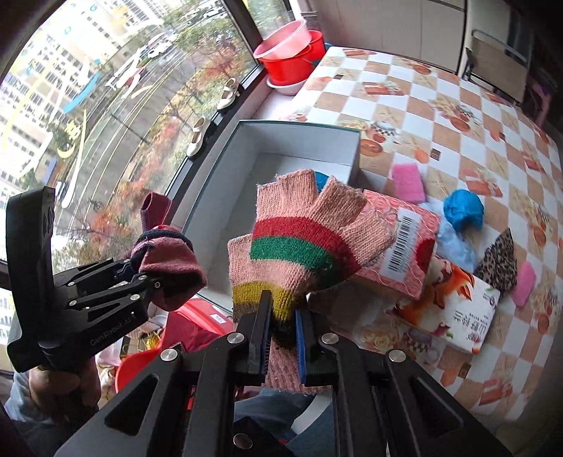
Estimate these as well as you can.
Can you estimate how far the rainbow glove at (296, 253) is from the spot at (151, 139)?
1.362m
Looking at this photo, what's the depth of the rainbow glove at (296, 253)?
0.115m
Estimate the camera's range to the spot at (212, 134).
1.019m
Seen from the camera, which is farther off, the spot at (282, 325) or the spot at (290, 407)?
the spot at (290, 407)
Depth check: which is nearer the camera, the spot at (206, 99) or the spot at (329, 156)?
the spot at (329, 156)
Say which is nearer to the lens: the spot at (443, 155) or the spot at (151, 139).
the spot at (443, 155)
